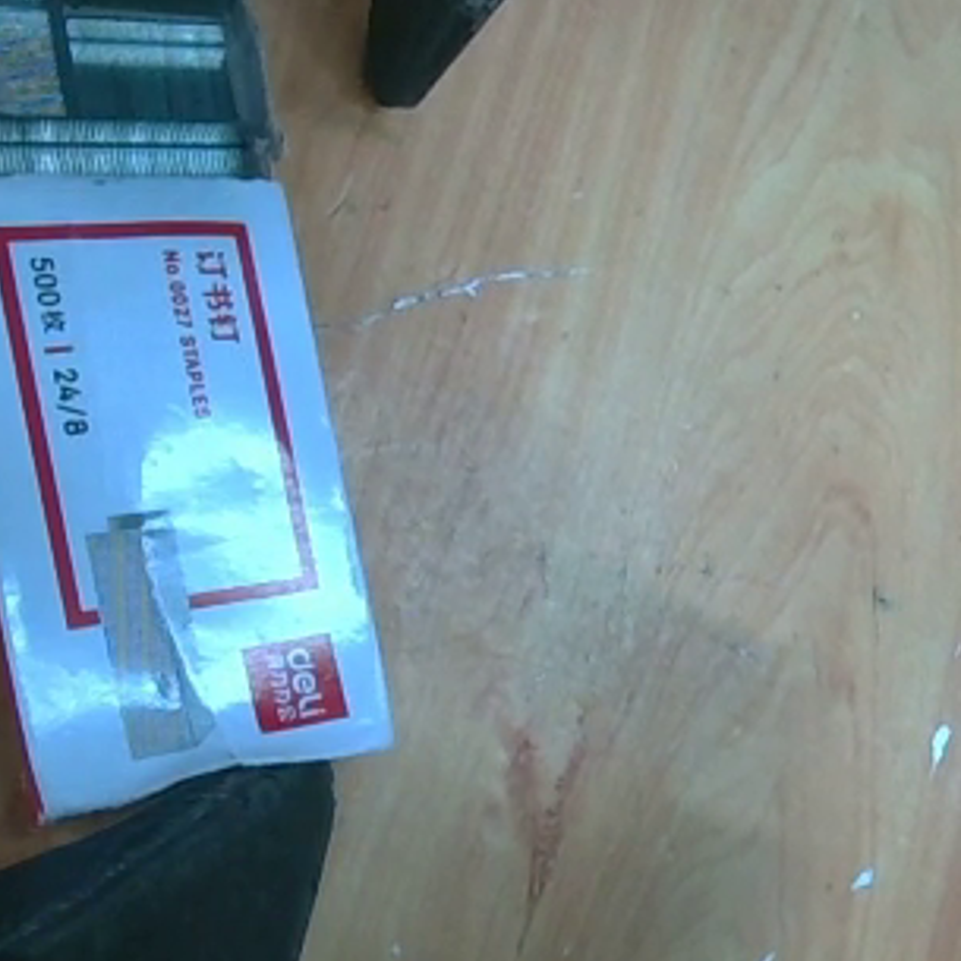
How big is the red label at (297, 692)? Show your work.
Real size ≈ 1.0 cm
Edges: (287, 640), (304, 727)
Size in the image = √((304 − 287)² + (727 − 640)²) = 89 px
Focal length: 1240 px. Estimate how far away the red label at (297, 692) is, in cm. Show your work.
Distance from the camera = focal length × real size / size in the image = 1240 × 1.0 / 89 = 13.9 cm
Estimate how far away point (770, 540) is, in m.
0.188
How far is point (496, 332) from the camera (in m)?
0.168
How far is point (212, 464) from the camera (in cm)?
13.7
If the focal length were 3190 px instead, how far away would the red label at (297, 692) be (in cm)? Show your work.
Distance from the camera = focal length × real size / size in the image = 3190 × 1.0 / 89 = 35.8 cm
